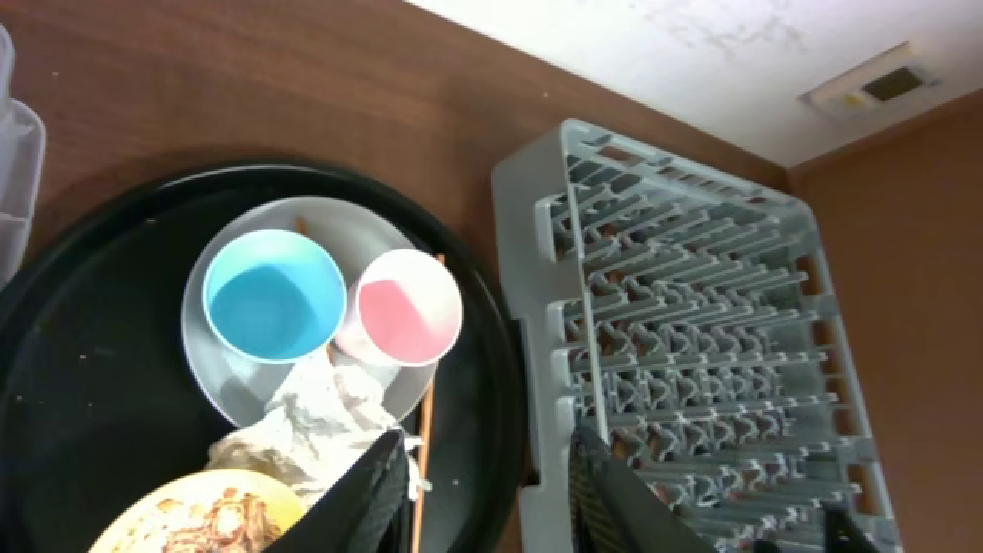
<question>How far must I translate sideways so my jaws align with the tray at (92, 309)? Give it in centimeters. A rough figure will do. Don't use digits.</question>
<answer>Twenty-five centimetres left</answer>
